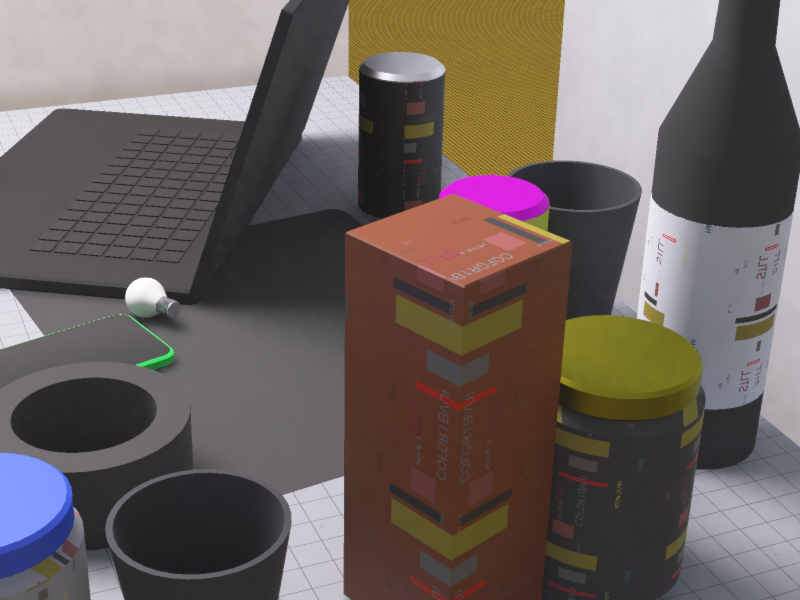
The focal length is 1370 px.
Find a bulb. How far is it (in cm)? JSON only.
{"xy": [150, 299], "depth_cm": 91.1}
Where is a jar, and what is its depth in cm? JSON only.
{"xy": [622, 460], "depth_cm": 62.1}
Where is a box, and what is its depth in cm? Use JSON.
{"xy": [450, 402], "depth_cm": 56.8}
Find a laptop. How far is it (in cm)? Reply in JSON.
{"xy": [157, 179], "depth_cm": 111.5}
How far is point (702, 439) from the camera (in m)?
0.770
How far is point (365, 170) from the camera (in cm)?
106.8
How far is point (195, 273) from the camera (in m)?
0.932
